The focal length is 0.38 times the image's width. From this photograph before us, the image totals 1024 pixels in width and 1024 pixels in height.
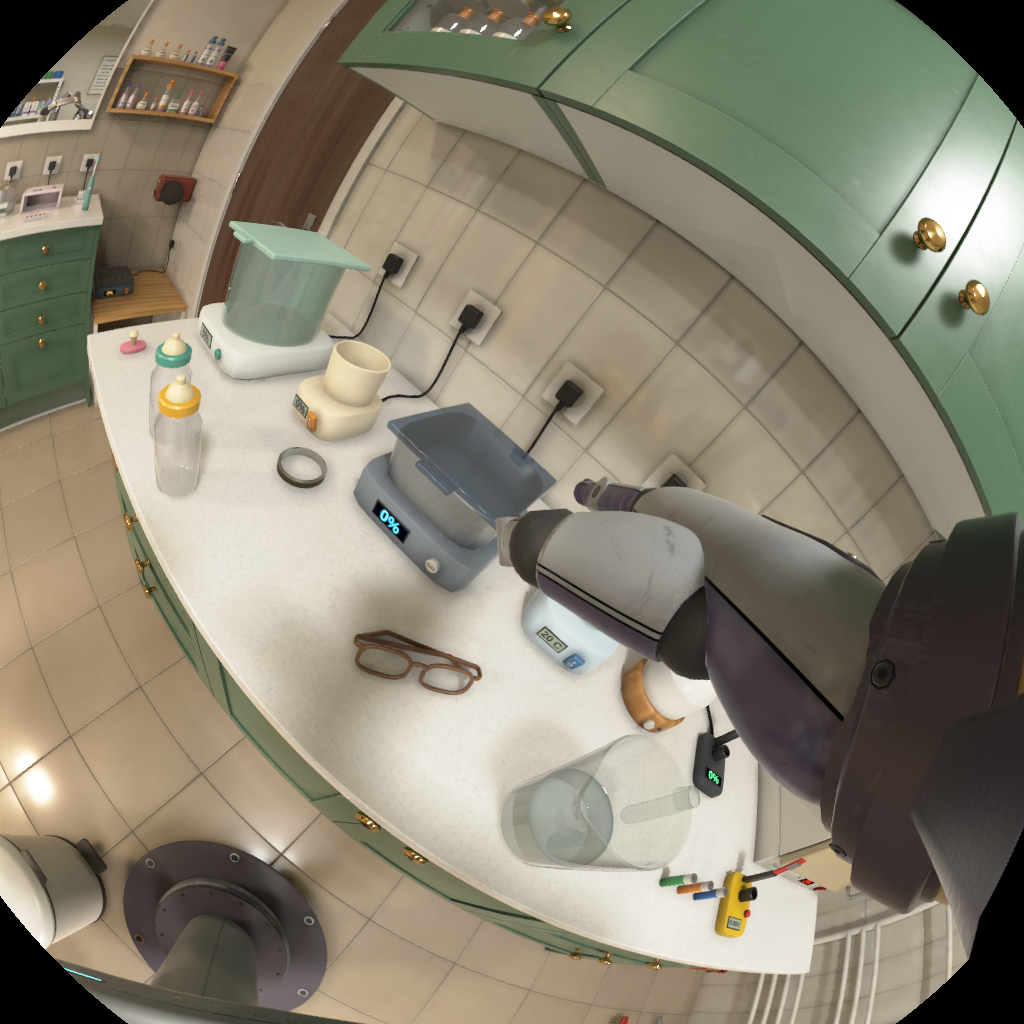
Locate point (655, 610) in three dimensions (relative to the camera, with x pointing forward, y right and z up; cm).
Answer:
(7.5, 3.0, -2.1)

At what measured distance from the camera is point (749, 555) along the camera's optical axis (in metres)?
0.065

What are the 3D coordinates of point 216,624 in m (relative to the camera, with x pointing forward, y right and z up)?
(0.268, -0.269, -0.102)

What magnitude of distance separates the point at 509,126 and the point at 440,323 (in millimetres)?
415

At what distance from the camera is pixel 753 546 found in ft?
0.218

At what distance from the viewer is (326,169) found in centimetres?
66.2

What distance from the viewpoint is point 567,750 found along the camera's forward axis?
39.0 cm

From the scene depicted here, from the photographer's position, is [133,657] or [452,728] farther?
[133,657]

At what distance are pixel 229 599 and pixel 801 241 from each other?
63.0 cm

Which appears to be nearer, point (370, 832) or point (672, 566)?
point (672, 566)

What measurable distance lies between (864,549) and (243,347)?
111.8 centimetres

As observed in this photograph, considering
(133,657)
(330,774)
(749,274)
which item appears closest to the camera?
(330,774)

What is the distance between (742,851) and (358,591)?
71.5 centimetres

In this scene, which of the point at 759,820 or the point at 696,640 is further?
the point at 759,820

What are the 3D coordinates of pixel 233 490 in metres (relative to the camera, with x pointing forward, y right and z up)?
(0.367, -0.324, 0.025)

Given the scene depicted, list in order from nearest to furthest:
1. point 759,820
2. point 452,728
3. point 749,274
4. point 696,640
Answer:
point 696,640, point 452,728, point 749,274, point 759,820

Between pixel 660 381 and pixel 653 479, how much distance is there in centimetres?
16.9

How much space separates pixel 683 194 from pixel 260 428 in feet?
2.054

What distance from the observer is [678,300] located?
0.520 meters

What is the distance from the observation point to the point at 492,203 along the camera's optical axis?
57.0 centimetres

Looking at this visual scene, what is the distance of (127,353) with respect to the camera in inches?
13.85

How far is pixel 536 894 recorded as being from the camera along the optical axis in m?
0.240

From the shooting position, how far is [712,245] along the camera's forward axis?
40.7 centimetres
